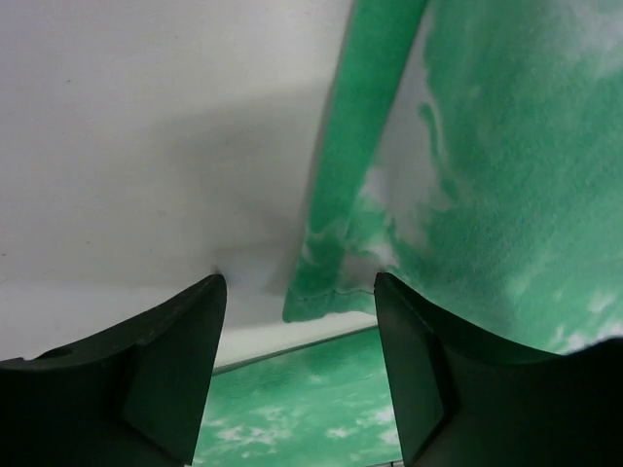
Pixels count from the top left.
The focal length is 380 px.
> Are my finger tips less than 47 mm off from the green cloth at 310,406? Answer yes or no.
no
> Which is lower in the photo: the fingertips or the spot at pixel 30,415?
the spot at pixel 30,415
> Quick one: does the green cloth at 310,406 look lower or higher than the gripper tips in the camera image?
lower
